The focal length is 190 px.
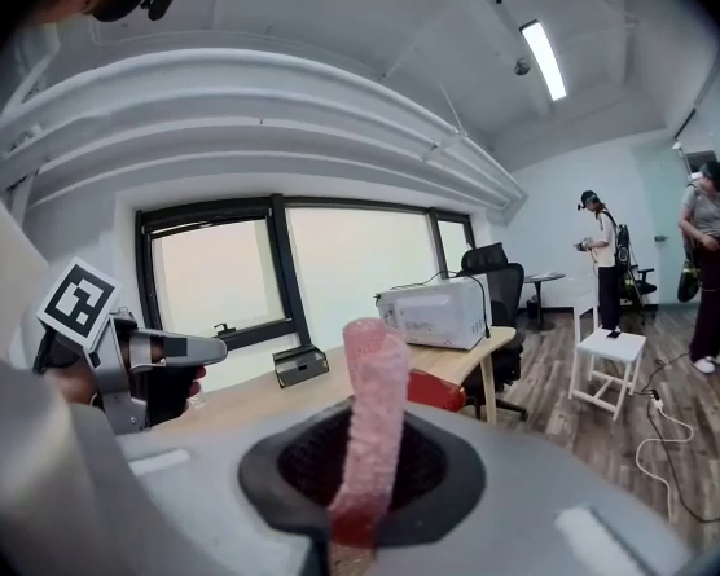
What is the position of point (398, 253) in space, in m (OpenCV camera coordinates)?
(0.384, -0.356, 1.941)

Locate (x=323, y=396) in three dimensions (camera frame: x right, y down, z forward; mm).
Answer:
(-118, 339, 554)

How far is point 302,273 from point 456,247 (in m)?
2.12

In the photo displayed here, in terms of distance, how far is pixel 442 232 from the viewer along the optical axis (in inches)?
93.52

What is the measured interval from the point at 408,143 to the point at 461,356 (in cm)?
146.5

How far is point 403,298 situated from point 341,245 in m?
0.96

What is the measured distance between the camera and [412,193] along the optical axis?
1731mm

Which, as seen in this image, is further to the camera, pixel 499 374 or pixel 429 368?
pixel 499 374

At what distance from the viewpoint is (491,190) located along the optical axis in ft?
7.75

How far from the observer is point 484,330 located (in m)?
0.67

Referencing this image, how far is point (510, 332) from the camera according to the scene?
69.3 centimetres

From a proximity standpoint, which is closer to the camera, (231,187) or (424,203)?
(231,187)

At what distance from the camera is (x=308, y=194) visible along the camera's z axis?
1419mm

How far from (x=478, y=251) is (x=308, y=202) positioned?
1321 mm

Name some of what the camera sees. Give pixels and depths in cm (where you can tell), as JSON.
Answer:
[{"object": "book", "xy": [439, 391], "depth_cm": 38.4}, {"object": "folded strip", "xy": [374, 409]}]

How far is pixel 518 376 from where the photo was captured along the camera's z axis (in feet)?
2.77

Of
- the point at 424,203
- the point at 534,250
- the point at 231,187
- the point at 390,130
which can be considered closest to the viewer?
the point at 231,187

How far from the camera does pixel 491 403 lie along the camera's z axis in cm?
73.0
